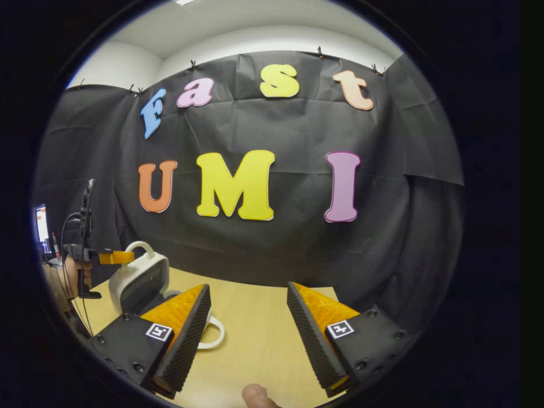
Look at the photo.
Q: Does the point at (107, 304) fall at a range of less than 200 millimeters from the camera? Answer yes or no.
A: No
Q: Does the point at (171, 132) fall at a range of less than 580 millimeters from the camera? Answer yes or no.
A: No
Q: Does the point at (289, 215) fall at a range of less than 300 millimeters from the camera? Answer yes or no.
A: No
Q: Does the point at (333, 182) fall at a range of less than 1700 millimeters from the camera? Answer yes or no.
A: Yes
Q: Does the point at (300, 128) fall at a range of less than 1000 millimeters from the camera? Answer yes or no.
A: Yes
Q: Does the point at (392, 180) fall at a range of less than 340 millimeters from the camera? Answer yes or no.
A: No
